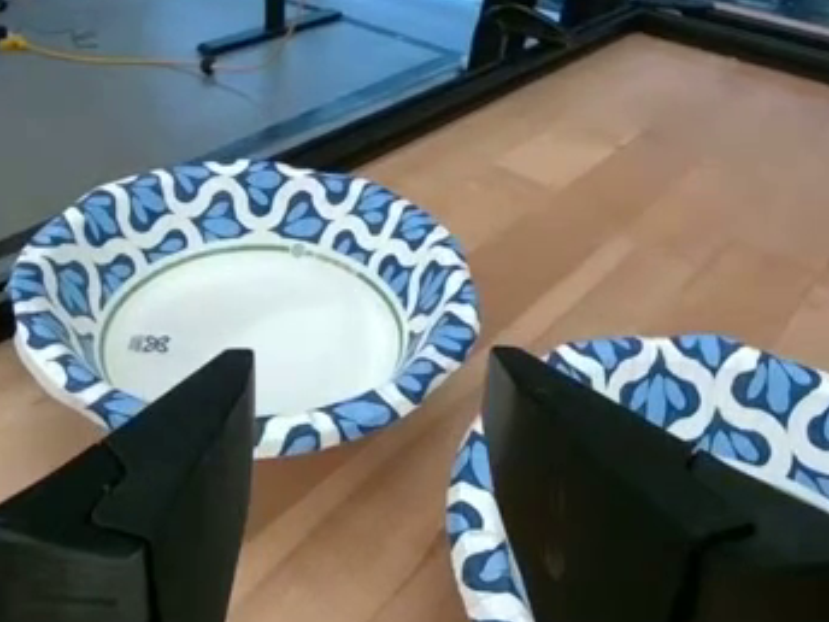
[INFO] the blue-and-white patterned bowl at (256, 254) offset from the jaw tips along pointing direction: 253 millimetres
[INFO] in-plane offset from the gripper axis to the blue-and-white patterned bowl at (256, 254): 34 millimetres left, then 73 millimetres down
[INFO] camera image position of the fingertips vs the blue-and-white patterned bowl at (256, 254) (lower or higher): lower
